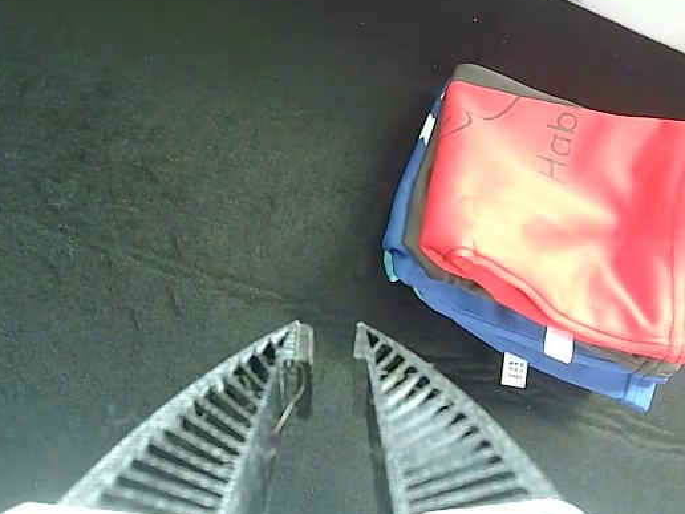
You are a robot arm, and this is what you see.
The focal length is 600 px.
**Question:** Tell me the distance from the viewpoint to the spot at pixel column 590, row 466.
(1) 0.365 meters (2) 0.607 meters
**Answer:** (1) 0.365 meters

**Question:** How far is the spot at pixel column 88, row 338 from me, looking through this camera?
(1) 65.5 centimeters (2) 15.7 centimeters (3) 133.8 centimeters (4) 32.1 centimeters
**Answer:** (4) 32.1 centimeters

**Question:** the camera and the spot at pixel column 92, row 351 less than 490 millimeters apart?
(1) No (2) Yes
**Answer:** (2) Yes

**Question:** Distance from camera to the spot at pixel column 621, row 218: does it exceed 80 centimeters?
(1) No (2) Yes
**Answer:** (1) No

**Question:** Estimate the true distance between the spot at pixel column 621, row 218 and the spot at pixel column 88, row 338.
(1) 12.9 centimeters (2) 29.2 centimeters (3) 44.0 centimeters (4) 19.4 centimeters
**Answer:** (2) 29.2 centimeters

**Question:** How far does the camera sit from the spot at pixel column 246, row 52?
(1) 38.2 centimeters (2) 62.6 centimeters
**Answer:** (1) 38.2 centimeters

